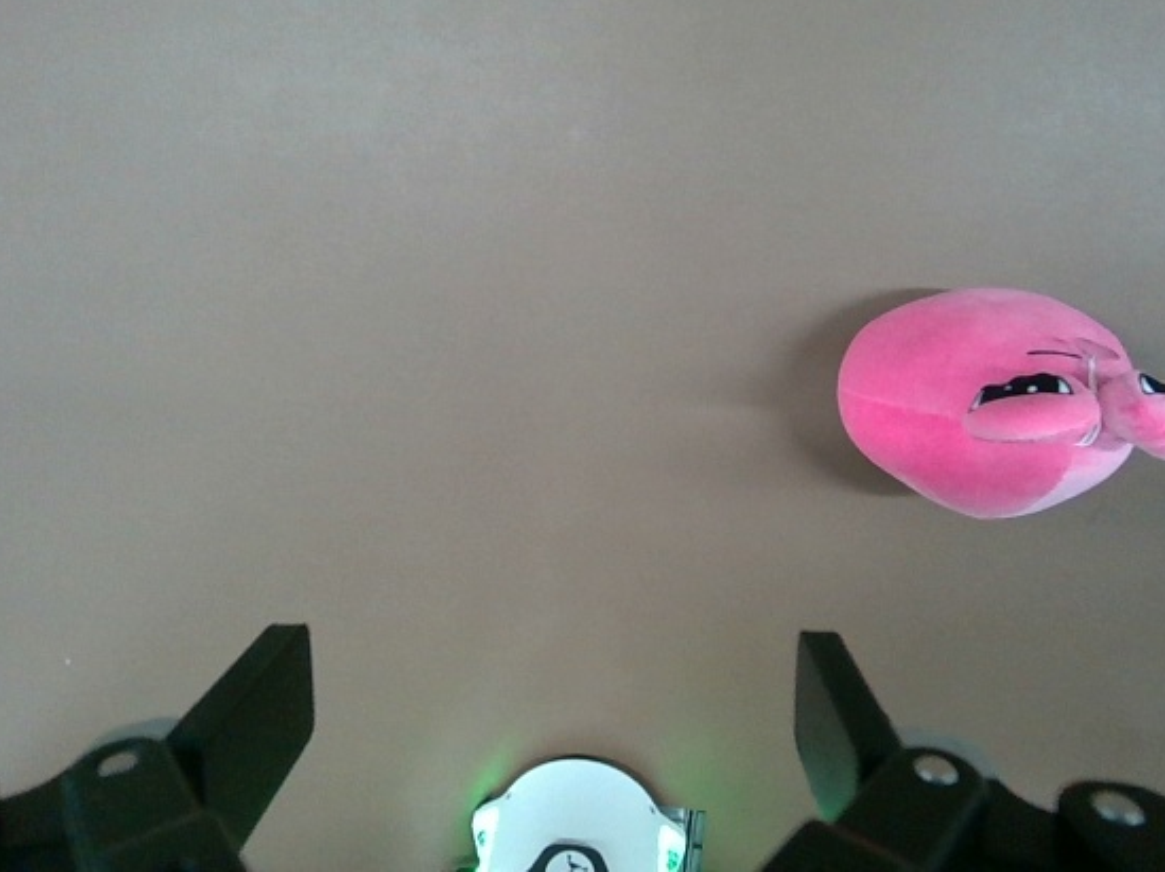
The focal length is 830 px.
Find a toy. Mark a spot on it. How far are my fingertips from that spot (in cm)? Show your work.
Where the fingertips would meet: pixel (555, 682), depth ~ 16.4 cm
Toy: pixel (994, 399), depth ~ 43.7 cm
Forward = object depth - fingertip depth = 43.7 - 16.4 = 27.3 cm
Right of the fingertips ~ 21.7 cm
Down from the fingertips ~ -4.7 cm
Total distance = sqrt(forward**2 + right**2 + down**2) = sqrt(27.3**2 + 21.7**2 + (-4.7)**2) = 35.2 cm
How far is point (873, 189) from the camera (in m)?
0.571
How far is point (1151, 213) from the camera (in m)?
0.561
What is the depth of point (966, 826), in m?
0.095
